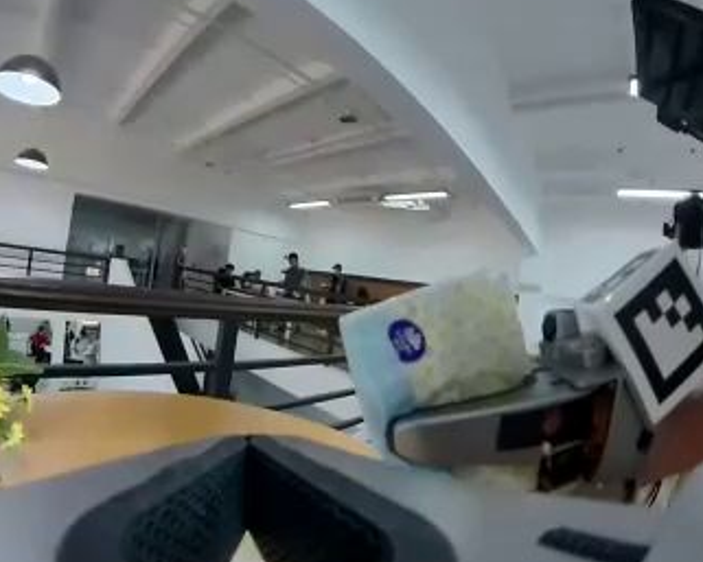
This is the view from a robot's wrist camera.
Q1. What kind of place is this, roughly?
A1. Indoors, upper level with railings

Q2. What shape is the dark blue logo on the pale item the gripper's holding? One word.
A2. Oval

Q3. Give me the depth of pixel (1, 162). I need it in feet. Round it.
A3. 9

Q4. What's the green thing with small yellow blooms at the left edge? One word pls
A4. Plant

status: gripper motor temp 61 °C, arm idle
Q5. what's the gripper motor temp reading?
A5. The gripper motor is at 61 °C.

